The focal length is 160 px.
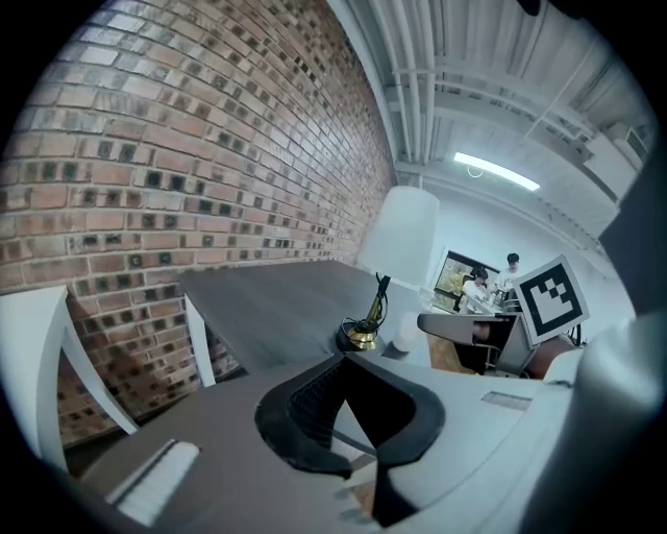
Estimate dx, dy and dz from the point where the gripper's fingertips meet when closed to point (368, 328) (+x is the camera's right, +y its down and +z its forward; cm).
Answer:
(6.7, 9.0, 25.0)

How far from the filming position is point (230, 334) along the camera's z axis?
28.5 centimetres

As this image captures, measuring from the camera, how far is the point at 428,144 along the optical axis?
1.635 metres

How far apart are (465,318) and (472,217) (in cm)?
335.2

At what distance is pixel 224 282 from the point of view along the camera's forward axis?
0.475 meters

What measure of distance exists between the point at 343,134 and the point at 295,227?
75.6cm

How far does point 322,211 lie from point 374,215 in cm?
136.8

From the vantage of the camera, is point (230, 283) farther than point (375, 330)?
Yes

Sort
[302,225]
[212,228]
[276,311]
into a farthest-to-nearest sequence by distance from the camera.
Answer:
[302,225] > [212,228] > [276,311]

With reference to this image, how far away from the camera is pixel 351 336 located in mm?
360

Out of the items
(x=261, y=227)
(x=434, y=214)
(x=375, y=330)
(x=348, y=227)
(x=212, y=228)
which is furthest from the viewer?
(x=348, y=227)

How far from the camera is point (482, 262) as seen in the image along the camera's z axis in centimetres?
231.9

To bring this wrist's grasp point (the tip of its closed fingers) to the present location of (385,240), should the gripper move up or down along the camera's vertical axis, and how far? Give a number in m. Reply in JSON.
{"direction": "up", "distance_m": 0.105}

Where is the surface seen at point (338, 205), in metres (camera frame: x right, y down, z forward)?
(0.006, -0.506, 1.218)

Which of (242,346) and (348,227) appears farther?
(348,227)

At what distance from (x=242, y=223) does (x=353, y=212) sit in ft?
3.795

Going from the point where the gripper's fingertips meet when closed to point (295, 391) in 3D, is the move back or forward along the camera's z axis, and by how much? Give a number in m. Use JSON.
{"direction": "back", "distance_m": 0.050}

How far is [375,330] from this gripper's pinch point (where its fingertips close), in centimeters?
28.9

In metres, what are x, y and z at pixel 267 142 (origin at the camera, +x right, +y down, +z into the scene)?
(-0.291, -0.524, 0.515)

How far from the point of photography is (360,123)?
3.291ft

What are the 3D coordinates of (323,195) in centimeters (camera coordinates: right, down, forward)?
(-9.3, -49.4, 100.1)

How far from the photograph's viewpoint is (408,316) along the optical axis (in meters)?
0.395

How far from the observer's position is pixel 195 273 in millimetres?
451

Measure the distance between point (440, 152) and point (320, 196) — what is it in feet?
8.346

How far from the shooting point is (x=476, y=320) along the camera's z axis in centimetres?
13.0

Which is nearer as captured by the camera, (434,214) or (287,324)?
(434,214)

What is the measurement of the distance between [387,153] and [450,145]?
1098mm
